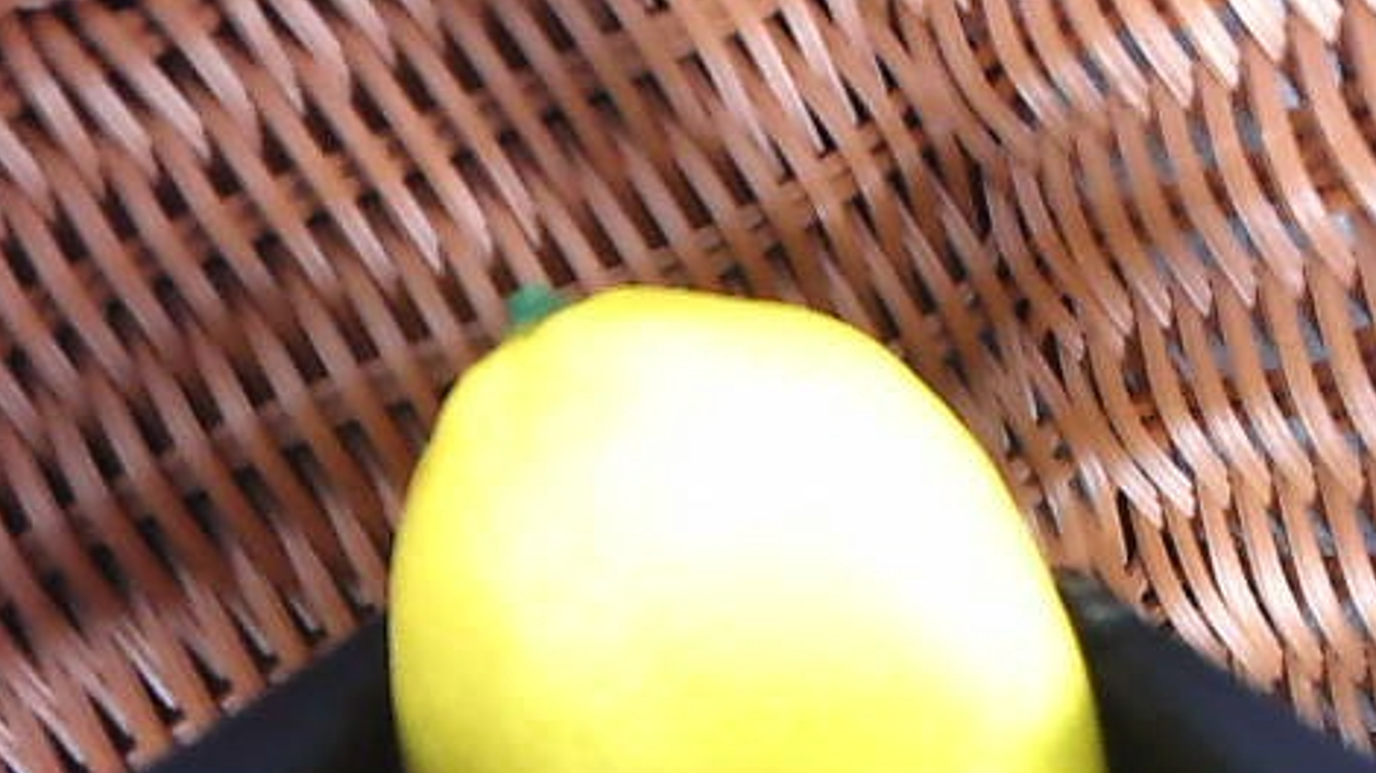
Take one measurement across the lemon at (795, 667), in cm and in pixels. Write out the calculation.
Real size ≈ 5.3 cm
Endpoints: (390, 667), (1087, 667)
Size in the image = 1087 - 390 = 697 px
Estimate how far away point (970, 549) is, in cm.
9.8
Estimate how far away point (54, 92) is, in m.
0.131
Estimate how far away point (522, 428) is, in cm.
9.8
